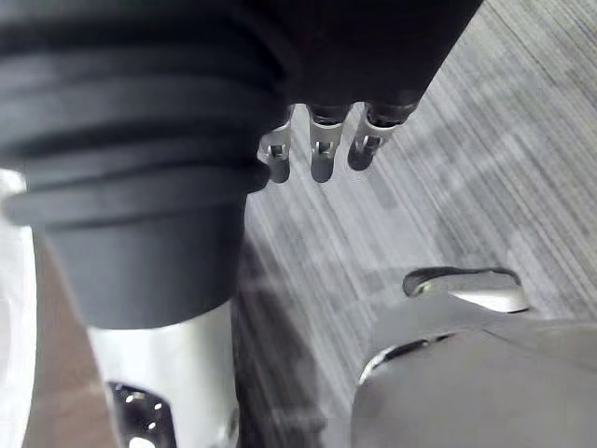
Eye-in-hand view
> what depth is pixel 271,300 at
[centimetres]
64.4 cm, roughly.
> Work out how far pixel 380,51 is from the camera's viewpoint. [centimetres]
About 7.1 cm.
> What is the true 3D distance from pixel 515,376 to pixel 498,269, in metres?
Somewhere around 0.454 m.
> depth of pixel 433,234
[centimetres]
52.7 cm.
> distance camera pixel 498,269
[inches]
Its depth is about 18.9 in.
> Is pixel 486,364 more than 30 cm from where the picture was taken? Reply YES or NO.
NO
